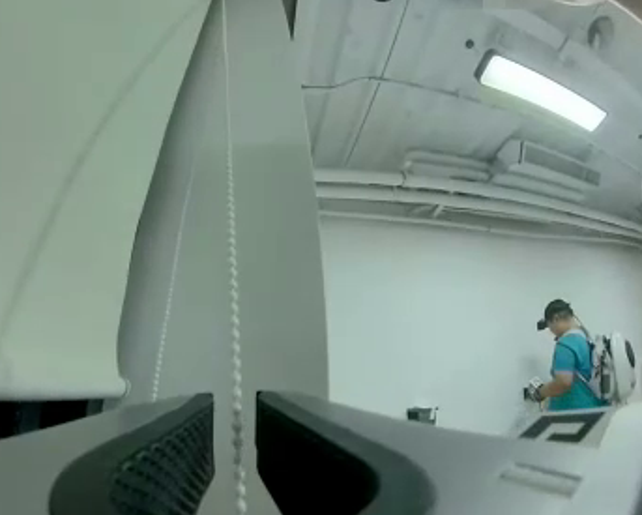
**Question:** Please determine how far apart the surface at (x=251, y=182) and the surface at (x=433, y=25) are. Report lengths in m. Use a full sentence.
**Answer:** Measured in 3D, the distance from the surface at (x=251, y=182) to the surface at (x=433, y=25) is 1.70 metres.

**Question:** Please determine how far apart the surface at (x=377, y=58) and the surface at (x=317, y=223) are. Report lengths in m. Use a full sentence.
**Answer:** Measured in 3D, the distance from the surface at (x=377, y=58) to the surface at (x=317, y=223) is 1.66 metres.

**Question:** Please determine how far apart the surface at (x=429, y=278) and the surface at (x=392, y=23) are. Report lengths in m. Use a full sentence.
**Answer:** Measured in 3D, the distance from the surface at (x=429, y=278) to the surface at (x=392, y=23) is 1.81 metres.

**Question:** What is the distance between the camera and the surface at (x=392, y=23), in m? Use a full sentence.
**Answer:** The estimated depth of the surface at (x=392, y=23) from the camera is 1.32 metres.

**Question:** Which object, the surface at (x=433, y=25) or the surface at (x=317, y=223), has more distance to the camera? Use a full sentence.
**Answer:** Of the surface at (x=433, y=25) and the surface at (x=317, y=223), the one with the larger depth is the surface at (x=433, y=25).

